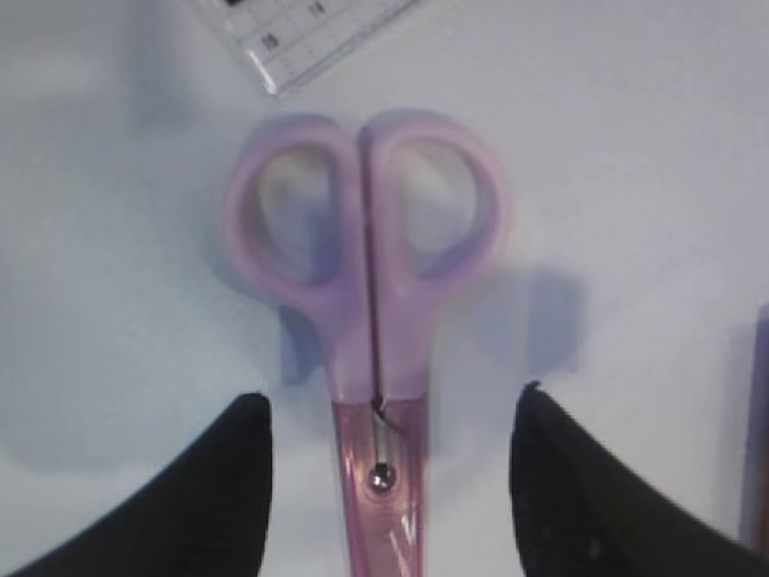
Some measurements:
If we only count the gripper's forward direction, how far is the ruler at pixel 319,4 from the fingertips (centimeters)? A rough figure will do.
Measured along the approach axis, the fingertips are short of the ruler at pixel 319,4 by 2 centimeters.
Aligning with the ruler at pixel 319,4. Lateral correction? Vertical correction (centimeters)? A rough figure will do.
Pointing the fingers straight at the ruler at pixel 319,4 calls for a shift of 1 centimeter to the left and 7 centimeters up.
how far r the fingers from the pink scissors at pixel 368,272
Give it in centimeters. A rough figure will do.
Measured from the fingertips, the pink scissors at pixel 368,272 is 3 centimeters away.
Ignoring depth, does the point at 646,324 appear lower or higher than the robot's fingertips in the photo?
In the photo, the point at 646,324 appears higher than the robot's fingertips.
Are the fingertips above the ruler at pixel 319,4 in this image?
No.
